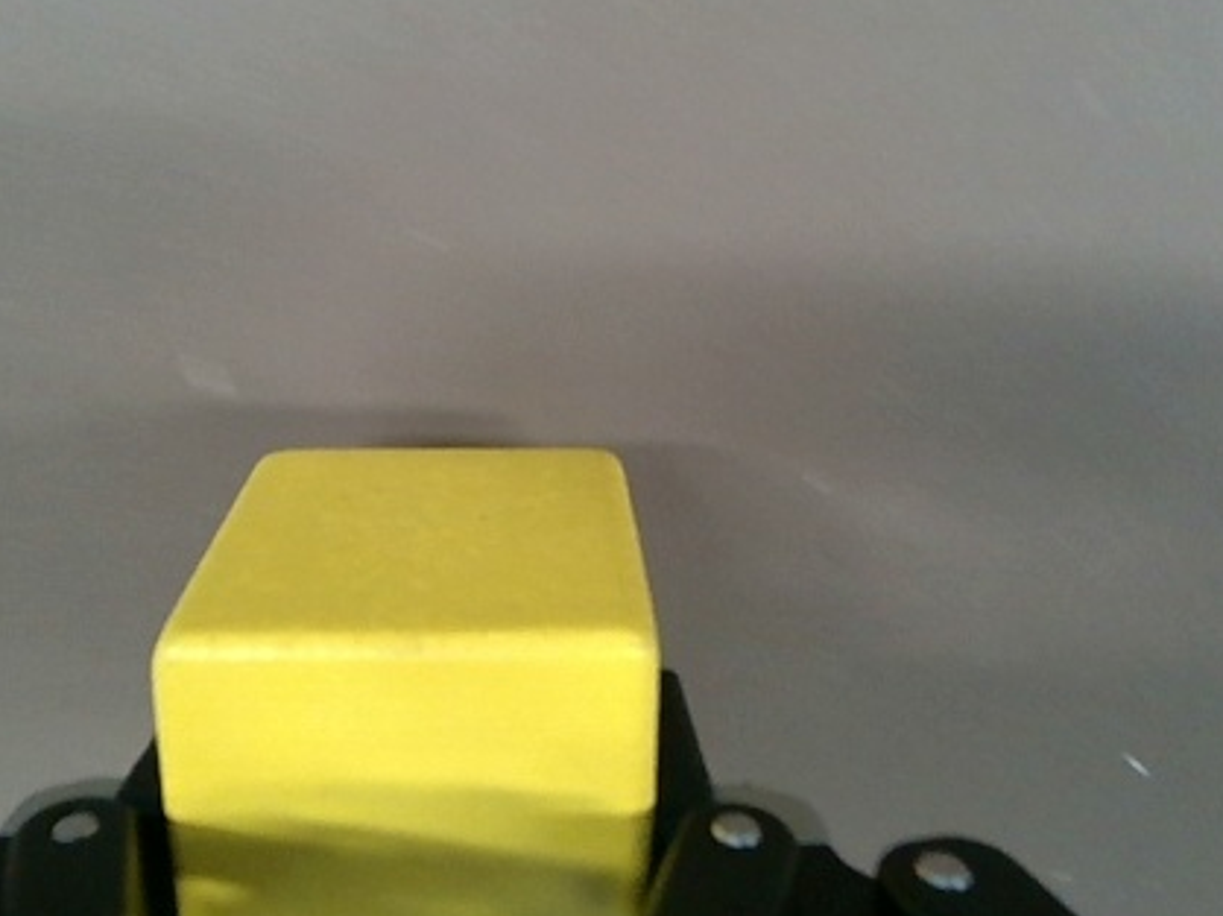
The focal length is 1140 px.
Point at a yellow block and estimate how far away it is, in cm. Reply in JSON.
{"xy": [411, 659], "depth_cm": 11.1}
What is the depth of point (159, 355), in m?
0.186
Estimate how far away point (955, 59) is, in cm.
16.5
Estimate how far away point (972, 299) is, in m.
0.173
